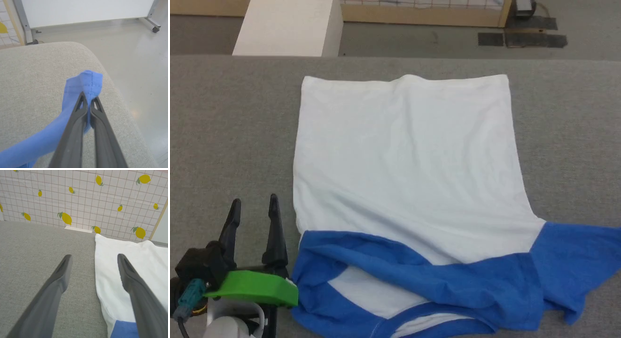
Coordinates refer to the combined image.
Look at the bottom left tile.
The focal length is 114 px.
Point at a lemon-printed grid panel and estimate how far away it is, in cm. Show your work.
Position in the image: (81, 198)
Edge pixels: (2, 206), (164, 206)
Size in pixels = 164 - 2 = 162 px
Actual size ≈ 125.7 cm
Depth = focal length * actual size / size in pixels = 114 * 125.7 / 162 = 88.5 cm
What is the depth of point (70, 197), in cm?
82.7
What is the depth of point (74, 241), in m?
0.341
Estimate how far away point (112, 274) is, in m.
0.237
